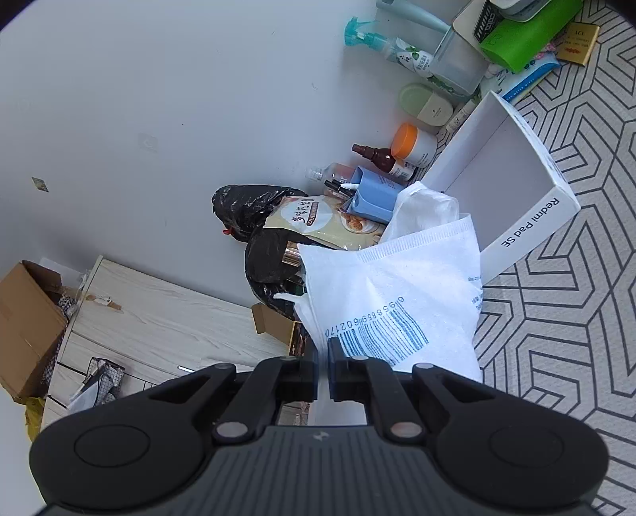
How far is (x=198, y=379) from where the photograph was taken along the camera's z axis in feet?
0.26

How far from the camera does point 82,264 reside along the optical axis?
1278 millimetres

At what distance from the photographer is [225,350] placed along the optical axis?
1.17 metres

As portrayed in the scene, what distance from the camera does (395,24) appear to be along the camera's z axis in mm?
303

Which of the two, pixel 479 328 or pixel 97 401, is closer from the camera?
pixel 479 328

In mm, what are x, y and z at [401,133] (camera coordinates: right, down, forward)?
(140, -244, 461)

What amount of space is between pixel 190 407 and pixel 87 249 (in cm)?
153.7

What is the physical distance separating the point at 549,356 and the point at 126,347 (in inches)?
52.45

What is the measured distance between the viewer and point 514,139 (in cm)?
25.3

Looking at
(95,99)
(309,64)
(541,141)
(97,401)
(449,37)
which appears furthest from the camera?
(97,401)

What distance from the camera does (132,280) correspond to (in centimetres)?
117.2

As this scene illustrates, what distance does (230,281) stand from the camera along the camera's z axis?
1118mm

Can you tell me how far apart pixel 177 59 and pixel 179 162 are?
278mm

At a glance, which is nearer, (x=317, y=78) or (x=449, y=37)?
(x=449, y=37)

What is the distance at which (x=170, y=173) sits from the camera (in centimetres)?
66.8

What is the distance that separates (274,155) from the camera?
1.909ft

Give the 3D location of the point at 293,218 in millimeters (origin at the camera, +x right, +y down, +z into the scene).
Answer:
(-44, -90, 474)

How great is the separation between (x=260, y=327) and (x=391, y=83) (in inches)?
28.88

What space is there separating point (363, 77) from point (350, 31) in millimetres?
94

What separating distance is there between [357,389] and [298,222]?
1.285 feet

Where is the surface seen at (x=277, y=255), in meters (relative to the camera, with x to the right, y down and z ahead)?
(-0.084, -0.037, 0.577)

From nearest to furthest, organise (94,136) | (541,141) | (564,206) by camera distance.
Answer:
(564,206) < (541,141) < (94,136)

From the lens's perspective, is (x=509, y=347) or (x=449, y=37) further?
(x=449, y=37)
